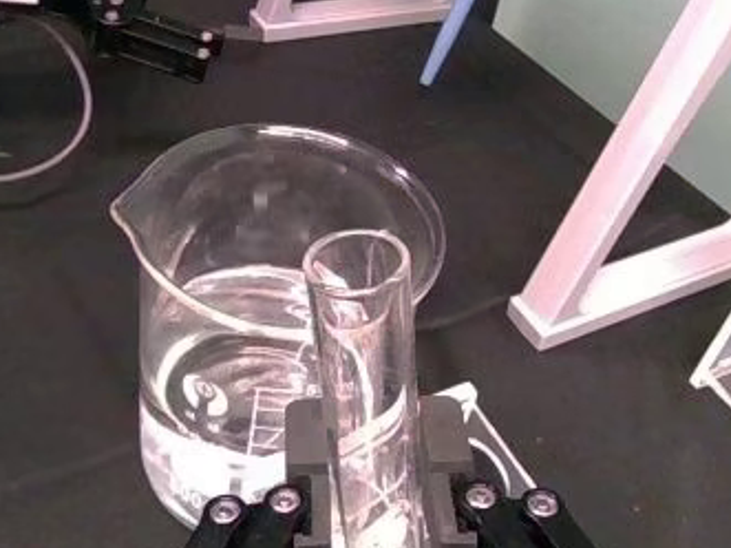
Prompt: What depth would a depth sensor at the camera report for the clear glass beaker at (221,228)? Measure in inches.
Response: Approx. 12.1 inches

